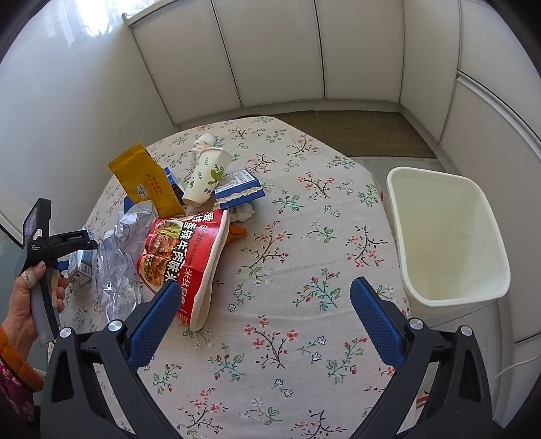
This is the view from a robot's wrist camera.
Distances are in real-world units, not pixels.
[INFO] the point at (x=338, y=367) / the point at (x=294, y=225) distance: 17.6 centimeters
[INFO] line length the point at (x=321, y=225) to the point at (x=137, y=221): 23.3 centimeters
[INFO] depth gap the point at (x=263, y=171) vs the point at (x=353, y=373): 18.1 centimeters
